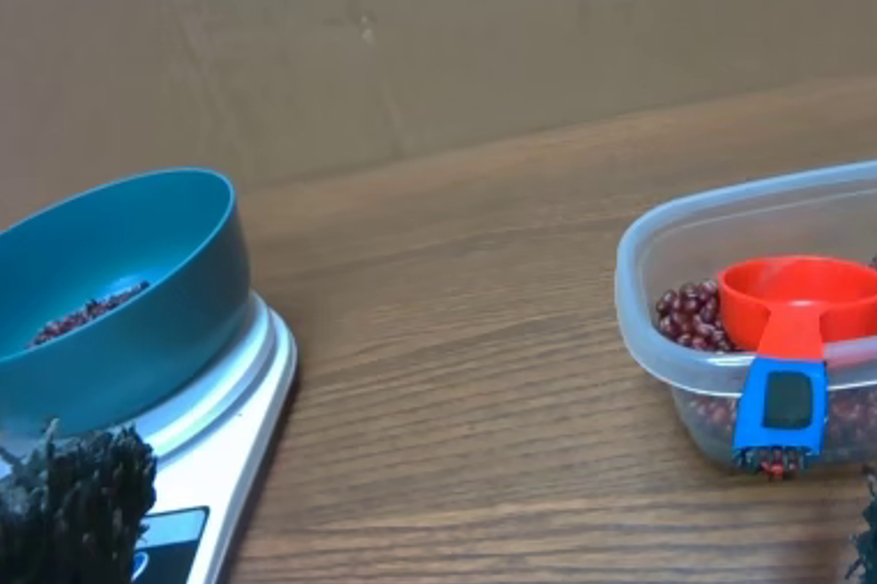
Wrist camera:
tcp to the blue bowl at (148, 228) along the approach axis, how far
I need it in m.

About 0.325 meters.

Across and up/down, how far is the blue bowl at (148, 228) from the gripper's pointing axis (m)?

Left by 0.224 meters, then down by 0.130 meters.

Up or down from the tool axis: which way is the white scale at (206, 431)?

Down.

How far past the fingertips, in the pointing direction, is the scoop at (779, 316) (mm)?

About 150 millimeters.

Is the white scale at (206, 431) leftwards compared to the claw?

Yes.

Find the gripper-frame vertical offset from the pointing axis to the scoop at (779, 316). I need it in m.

Down by 0.075 meters.

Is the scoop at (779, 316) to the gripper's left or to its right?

Right.

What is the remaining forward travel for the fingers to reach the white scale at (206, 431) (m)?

About 0.201 meters.

